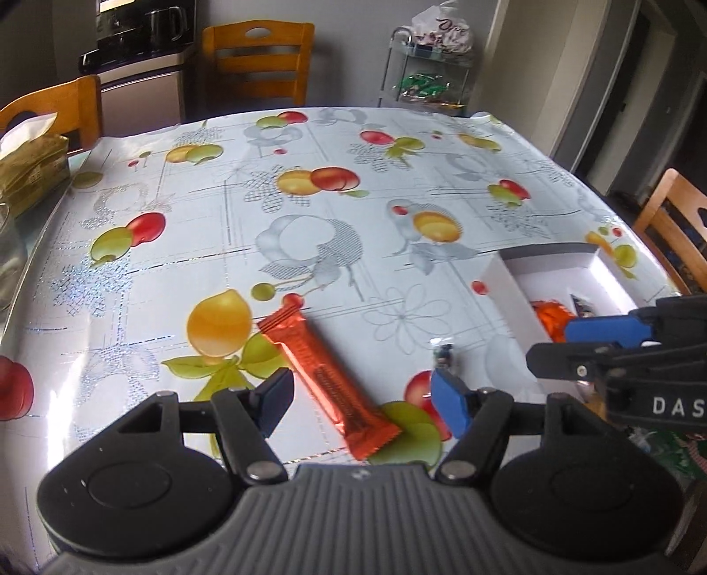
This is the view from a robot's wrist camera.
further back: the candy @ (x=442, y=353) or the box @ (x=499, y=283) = box
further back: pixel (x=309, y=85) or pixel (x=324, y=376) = pixel (x=309, y=85)
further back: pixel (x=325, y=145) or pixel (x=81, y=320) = pixel (x=325, y=145)
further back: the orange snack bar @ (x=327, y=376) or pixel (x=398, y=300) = pixel (x=398, y=300)
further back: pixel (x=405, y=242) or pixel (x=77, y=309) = pixel (x=405, y=242)
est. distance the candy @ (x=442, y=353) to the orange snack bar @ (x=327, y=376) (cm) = 8.7
